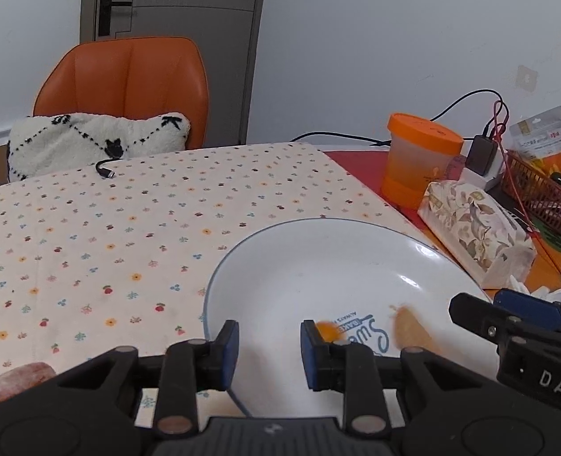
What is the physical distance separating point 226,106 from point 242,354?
5.608 feet

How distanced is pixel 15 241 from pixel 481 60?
0.96 meters

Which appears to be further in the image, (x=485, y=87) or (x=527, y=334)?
(x=485, y=87)

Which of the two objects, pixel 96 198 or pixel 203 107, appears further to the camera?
pixel 203 107

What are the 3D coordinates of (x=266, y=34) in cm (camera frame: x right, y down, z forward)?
(-6.3, -97.8, 145.9)

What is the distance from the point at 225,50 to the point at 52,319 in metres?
1.64

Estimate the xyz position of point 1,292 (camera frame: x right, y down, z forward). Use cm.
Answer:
(-22.6, 4.8, 19.4)

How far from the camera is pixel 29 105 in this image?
112.5 centimetres

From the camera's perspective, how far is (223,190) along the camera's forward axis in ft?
1.21

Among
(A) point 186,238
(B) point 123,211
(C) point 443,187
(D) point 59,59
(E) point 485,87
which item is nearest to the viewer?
(A) point 186,238

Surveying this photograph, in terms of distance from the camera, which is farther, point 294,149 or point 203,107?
point 203,107

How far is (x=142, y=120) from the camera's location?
0.72 metres

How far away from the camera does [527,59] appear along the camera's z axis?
0.53 metres

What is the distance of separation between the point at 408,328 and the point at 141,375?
0.642ft

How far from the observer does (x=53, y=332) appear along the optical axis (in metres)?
0.18

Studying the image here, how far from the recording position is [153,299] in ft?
0.73

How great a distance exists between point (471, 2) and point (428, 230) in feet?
2.34

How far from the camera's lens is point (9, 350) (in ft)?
0.51

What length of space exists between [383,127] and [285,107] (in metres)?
0.60

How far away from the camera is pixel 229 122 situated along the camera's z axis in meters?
1.76

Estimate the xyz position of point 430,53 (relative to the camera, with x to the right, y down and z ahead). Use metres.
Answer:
(0.420, -0.496, 0.766)

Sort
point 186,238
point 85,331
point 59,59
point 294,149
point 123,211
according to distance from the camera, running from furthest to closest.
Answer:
point 59,59 → point 294,149 → point 123,211 → point 186,238 → point 85,331

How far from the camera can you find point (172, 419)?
0.06m
